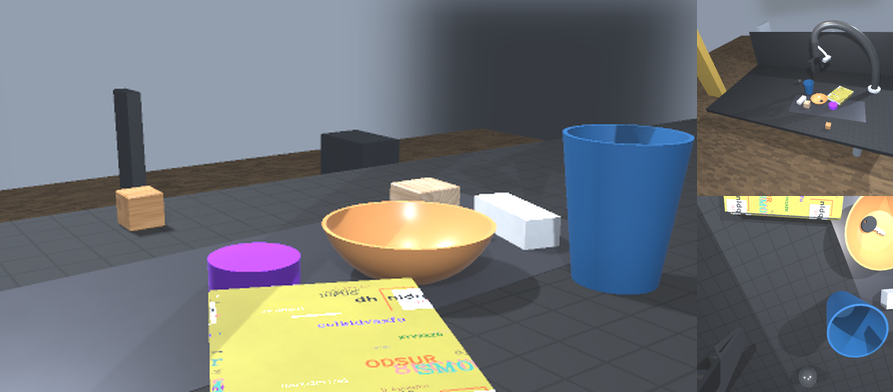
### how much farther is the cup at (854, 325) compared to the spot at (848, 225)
approx. 3.9 cm

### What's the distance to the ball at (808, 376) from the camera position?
approx. 31.6 cm

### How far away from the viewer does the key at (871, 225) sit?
approx. 24.5 cm

